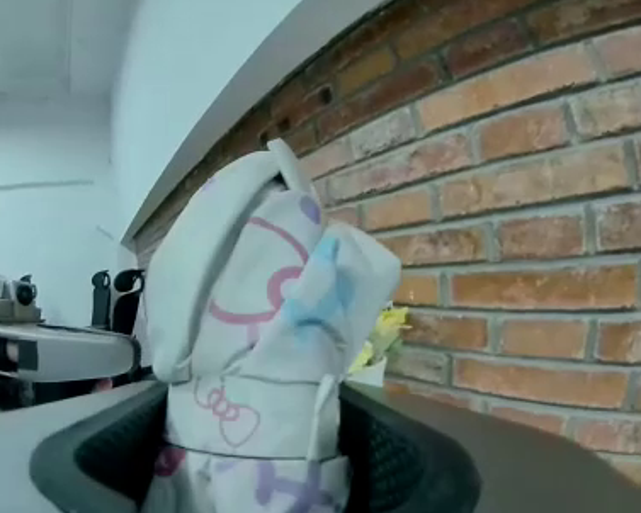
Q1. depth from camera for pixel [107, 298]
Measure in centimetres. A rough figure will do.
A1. Approximately 164 centimetres.

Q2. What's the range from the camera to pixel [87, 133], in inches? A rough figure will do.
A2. Approximately 68 inches.

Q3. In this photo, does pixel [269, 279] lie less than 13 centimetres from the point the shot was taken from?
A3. Yes.

